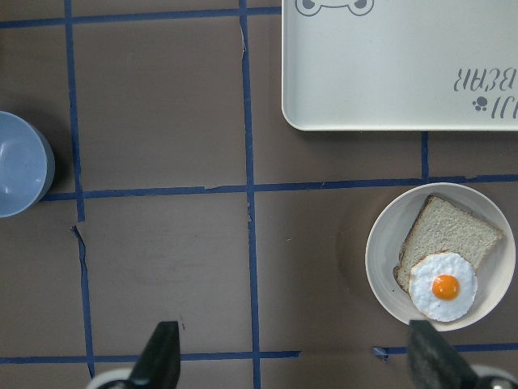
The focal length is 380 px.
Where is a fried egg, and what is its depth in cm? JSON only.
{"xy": [443, 279], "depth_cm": 48.4}
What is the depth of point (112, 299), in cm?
53.5
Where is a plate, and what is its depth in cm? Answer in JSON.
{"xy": [394, 222], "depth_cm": 51.1}
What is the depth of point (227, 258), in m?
0.528
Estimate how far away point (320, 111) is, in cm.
51.0
